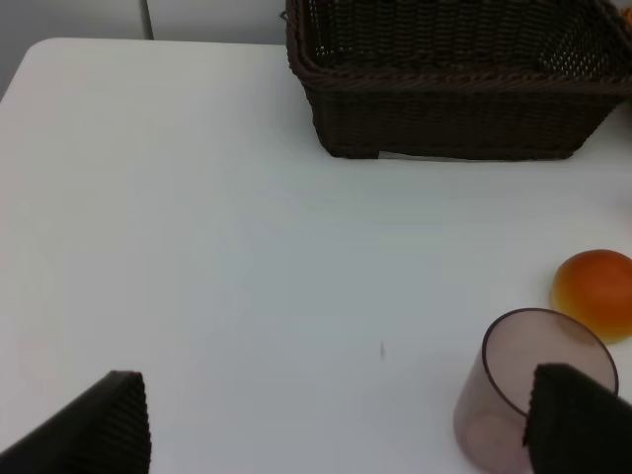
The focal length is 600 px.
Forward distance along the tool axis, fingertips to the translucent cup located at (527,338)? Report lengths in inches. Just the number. 7.3
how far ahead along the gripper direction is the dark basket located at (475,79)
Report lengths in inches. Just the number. 14.9
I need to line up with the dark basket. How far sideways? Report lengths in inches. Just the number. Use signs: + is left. -4.7
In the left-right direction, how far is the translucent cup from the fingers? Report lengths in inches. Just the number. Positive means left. -4.5
